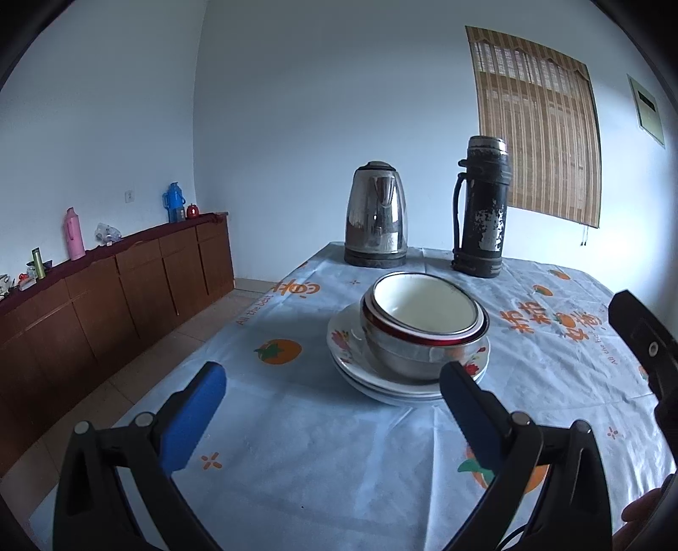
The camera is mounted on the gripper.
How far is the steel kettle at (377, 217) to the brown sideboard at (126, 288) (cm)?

Looks like 168cm.

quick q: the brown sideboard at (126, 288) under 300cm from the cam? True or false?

true

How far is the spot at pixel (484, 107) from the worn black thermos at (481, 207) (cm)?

It comes to 158cm.

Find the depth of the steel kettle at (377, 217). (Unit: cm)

It's about 57cm away.

